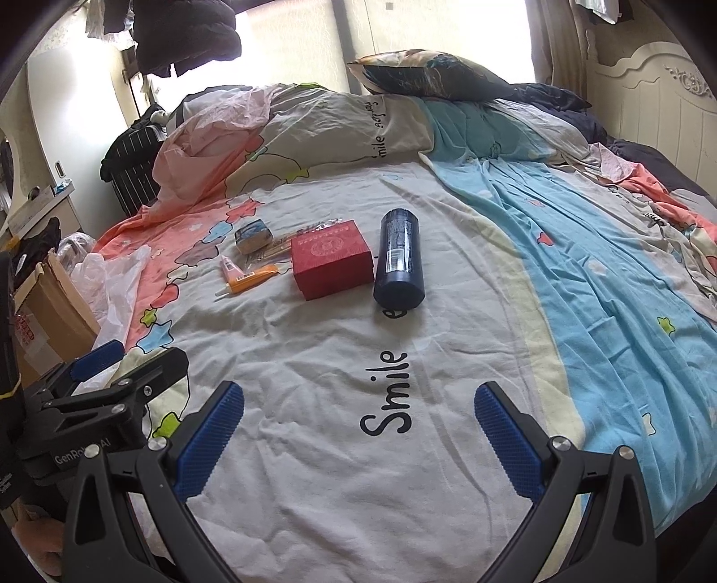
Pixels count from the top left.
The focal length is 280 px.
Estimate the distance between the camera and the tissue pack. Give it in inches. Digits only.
12.6
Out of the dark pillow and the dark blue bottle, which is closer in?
dark blue bottle
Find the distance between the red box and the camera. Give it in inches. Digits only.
9.3
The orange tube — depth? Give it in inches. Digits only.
11.2
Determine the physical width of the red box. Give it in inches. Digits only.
2.7
